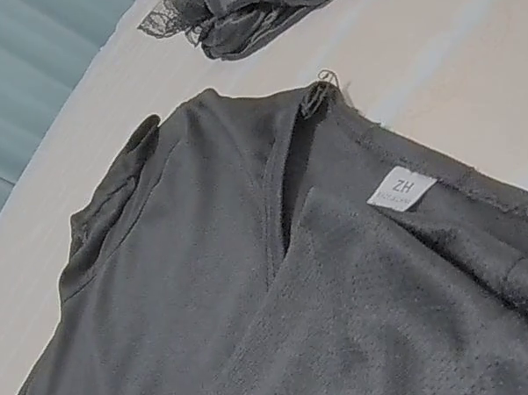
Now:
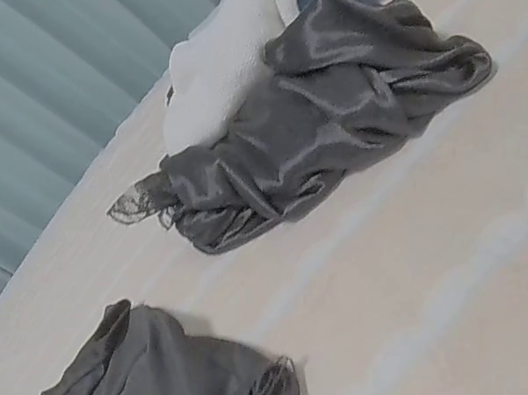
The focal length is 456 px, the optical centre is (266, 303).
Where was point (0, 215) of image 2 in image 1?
[1, 127]
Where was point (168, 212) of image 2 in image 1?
[195, 29]
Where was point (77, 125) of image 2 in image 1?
[75, 29]
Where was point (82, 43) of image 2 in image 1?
out of view
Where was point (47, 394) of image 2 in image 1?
[76, 217]
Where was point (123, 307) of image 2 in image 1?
[152, 123]
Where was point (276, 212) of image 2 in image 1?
out of view
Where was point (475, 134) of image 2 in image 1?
out of view
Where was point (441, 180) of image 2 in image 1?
out of view
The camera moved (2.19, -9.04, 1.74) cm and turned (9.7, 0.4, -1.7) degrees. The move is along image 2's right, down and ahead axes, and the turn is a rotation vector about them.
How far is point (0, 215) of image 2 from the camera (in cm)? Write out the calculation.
Match in image 1: (1, 127)
Lens distortion: too large to triangulate
Depth ≈ 149.2 cm
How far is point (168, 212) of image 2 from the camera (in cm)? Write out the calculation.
Match in image 1: (195, 29)
Lens distortion: too large to triangulate
Depth ≈ 34.3 cm
